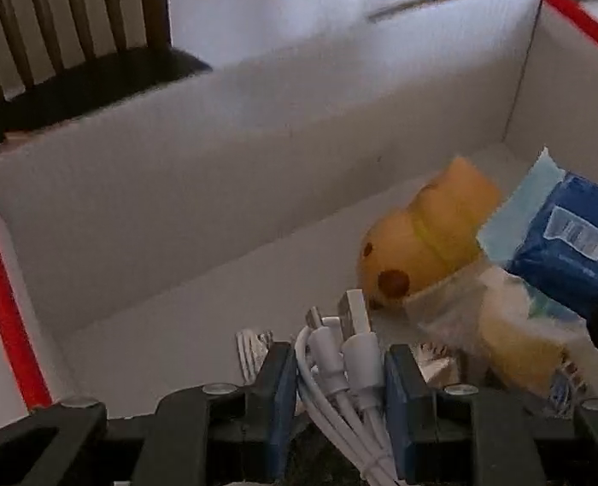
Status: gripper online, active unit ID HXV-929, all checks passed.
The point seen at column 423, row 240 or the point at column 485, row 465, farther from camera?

I think the point seen at column 423, row 240.

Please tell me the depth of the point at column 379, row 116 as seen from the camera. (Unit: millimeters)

Depth: 285 mm.

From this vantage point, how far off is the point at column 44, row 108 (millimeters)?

871 mm, roughly.

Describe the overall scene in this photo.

A dark gripper holds a bundled white cable with metal connectors above a pale box with red edging. Inside the box are a rounded orange-yellow object with brown spots and other small items, with a blue packet at the right. Part of a wooden chair is visible in the background.

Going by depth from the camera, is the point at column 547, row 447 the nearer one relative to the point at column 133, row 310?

yes

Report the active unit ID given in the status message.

The active unit ID is HXV-929.

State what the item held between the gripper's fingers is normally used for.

It is normally used to connect electronic devices for charging or transferring data.

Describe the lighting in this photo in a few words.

Dim and somewhat muted.

